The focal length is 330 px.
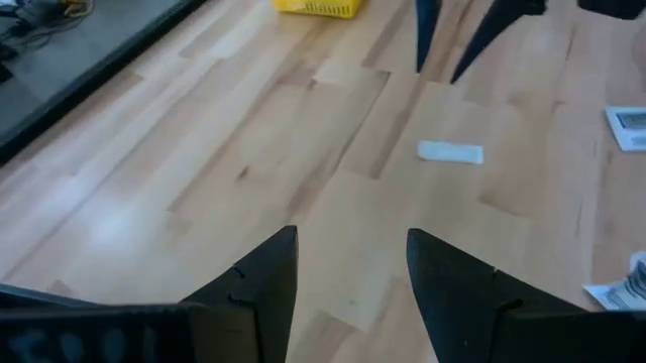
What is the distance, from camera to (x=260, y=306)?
64mm

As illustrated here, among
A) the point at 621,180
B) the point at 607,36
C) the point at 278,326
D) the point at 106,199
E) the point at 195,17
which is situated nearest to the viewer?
the point at 278,326

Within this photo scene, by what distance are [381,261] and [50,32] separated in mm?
3185

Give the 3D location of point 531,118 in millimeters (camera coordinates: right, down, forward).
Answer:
(211, -68, 332)

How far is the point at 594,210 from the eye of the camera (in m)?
0.269

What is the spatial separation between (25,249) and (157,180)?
0.436 ft

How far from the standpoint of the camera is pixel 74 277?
11.29 inches

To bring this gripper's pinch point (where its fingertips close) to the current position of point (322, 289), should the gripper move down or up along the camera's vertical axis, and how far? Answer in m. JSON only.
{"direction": "down", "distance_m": 0.064}

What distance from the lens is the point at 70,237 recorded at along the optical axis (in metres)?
0.311

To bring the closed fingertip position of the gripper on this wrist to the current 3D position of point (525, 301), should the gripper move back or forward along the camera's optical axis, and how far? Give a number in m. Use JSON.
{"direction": "back", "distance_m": 0.048}

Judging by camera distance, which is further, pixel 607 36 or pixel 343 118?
pixel 607 36

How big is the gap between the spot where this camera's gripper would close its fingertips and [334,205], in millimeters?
191

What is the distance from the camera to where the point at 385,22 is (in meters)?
0.458

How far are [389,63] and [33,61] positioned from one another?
2.804 m

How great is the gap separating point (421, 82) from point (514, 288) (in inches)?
13.88

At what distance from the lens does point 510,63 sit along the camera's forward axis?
1.257ft

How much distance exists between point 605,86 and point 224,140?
41.5 cm

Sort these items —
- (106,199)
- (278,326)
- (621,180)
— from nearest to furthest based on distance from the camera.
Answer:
(278,326), (621,180), (106,199)

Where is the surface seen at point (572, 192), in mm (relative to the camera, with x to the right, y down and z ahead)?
(214, 7, 281)

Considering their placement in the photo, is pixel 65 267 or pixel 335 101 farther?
pixel 335 101

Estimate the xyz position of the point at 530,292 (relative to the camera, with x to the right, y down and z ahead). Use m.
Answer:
(0.041, 0.022, 0.065)

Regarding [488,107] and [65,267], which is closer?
[65,267]

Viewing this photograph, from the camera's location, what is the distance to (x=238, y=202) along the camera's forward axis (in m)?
0.313

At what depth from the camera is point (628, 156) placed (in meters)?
0.294

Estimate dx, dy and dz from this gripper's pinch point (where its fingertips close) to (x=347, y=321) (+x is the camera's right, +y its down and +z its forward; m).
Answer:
(0.006, 0.083, 0.132)

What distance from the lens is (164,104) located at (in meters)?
0.409

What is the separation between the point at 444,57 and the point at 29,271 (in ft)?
1.608
